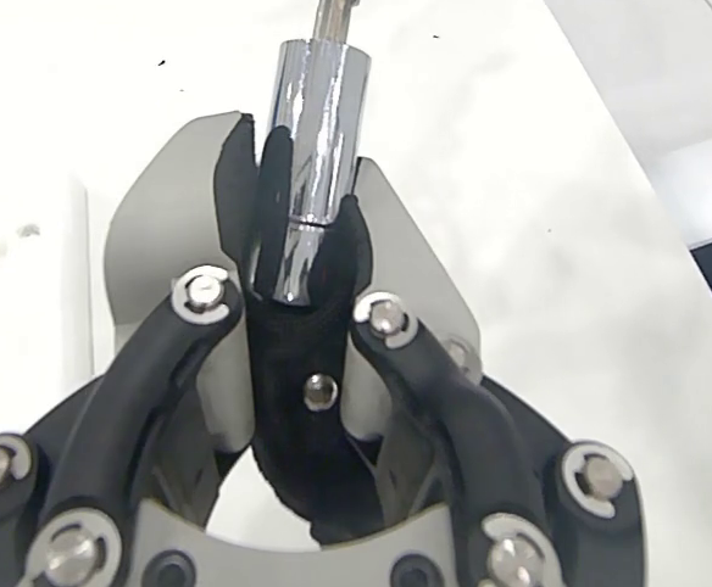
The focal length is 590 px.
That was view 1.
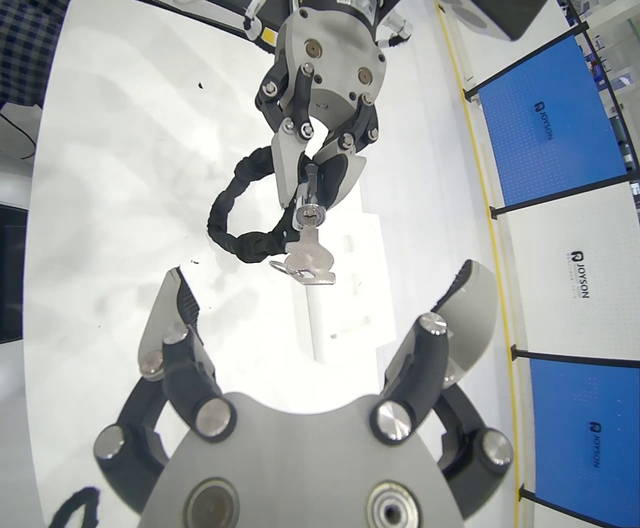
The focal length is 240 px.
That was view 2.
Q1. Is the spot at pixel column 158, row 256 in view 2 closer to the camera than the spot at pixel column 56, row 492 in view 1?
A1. no

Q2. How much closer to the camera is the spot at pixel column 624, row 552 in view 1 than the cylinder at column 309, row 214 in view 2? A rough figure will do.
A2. 8 cm

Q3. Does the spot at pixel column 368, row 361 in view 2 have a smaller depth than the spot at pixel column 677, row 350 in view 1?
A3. no

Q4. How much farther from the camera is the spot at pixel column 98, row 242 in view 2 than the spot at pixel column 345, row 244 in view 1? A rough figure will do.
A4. 21 cm

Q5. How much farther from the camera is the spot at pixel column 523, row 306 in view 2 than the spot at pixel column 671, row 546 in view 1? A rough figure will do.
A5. 239 cm

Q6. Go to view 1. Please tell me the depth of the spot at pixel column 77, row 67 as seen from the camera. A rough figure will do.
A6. 50 cm

